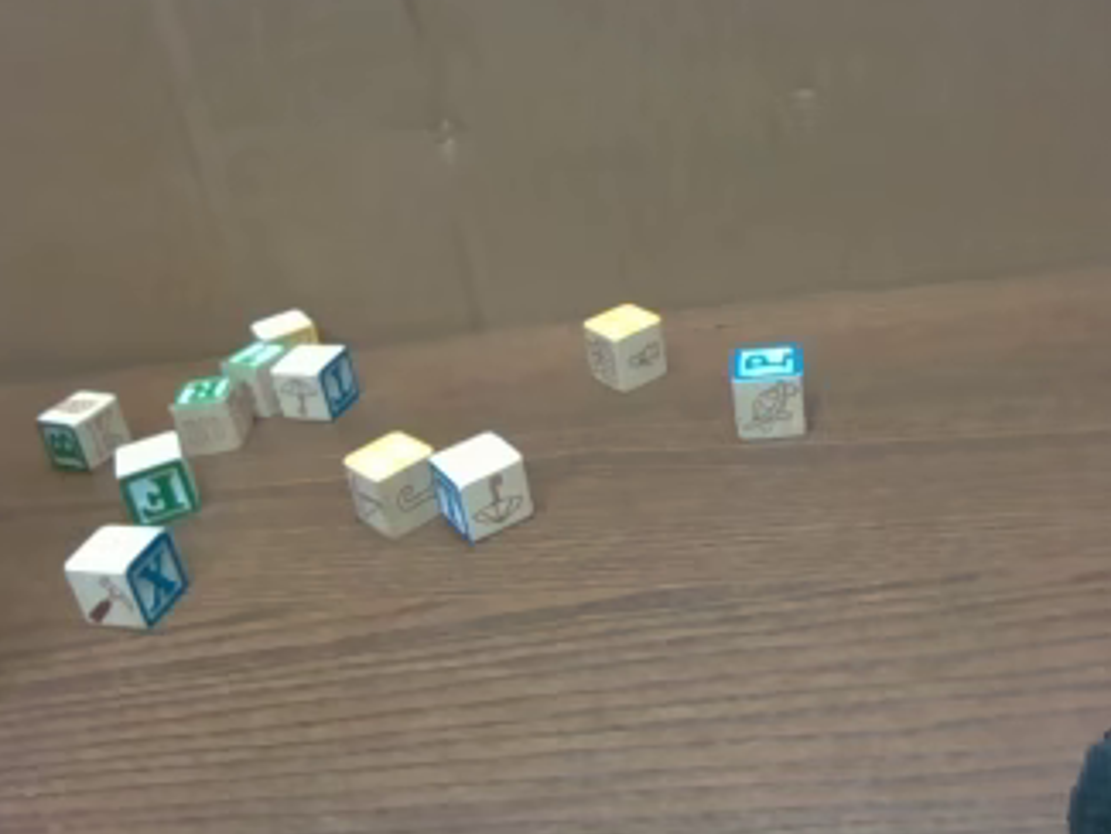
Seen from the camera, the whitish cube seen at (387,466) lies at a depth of 46.6 cm.
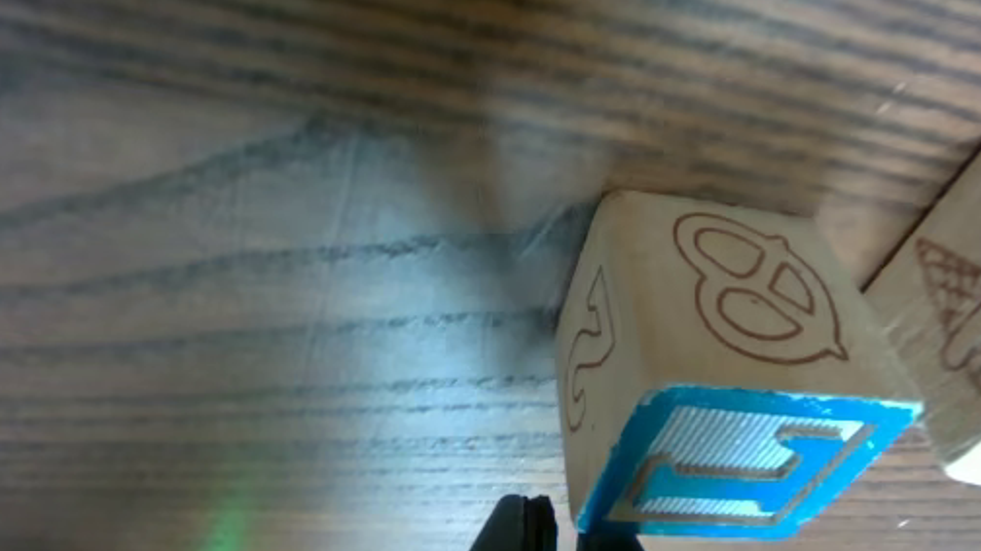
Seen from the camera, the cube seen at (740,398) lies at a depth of 6.1 cm.
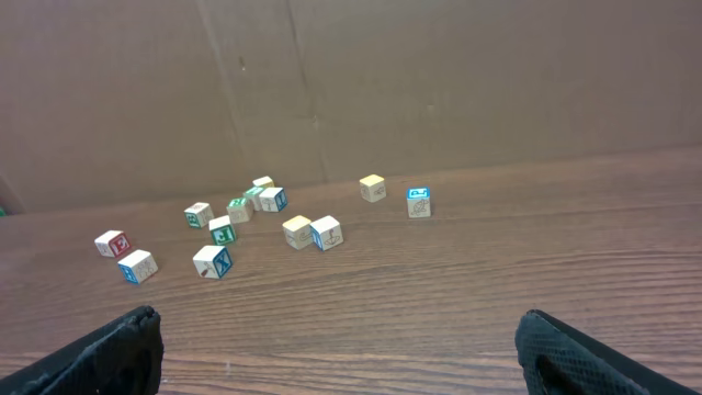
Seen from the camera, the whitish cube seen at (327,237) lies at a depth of 45.3 cm.
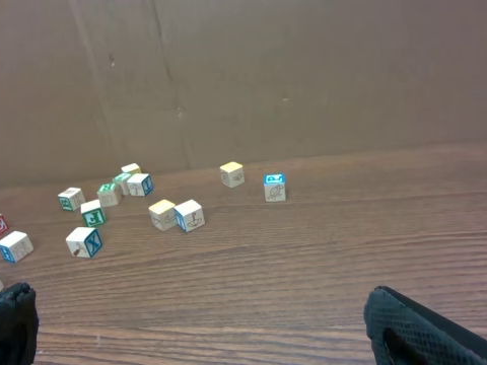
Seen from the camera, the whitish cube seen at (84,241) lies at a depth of 43.2 cm.
